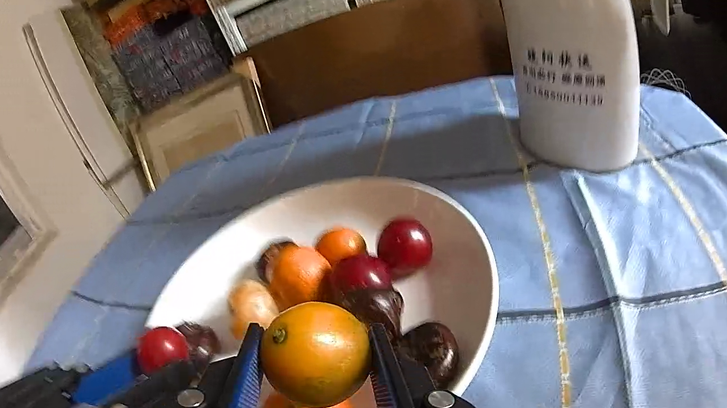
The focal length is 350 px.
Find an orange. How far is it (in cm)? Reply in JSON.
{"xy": [313, 354], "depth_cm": 9.9}
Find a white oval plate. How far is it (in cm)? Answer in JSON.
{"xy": [455, 290], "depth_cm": 20.5}
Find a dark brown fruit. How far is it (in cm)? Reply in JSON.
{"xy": [429, 343], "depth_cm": 16.1}
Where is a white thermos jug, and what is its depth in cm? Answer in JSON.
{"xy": [568, 12], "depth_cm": 17.4}
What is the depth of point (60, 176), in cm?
107.7
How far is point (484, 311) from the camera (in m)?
0.17
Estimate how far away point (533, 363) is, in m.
0.16
